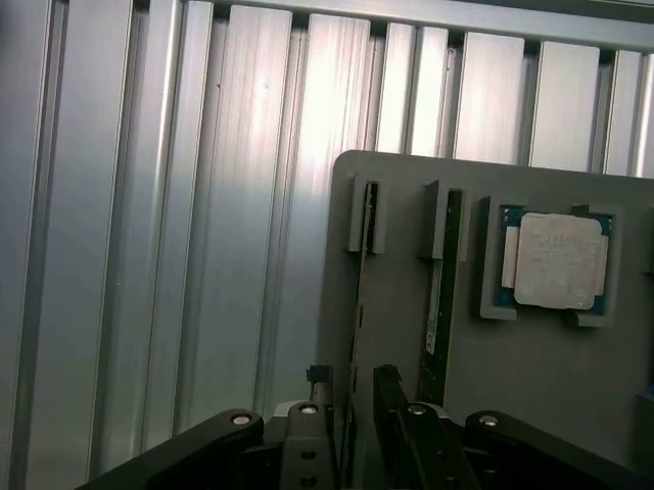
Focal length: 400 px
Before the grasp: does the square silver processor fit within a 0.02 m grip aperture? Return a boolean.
False
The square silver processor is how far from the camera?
0.184 m
